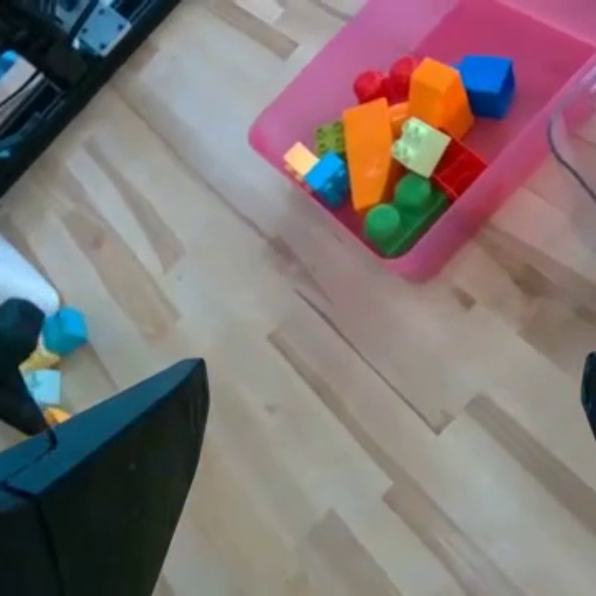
If this image were projected onto a see-through screen, is the blue brick located at (487, 73) on the right or left for viewers on the projector's side?
right
In normalised coordinates running from -1 at the right edge to +1 at the left edge, is the orange brick located at (439, 106)'s horizontal coordinate positive or negative?
negative
Taking the gripper as zero, is the orange brick located at (439, 106)'s sideways error toward the camera's left or right?
right
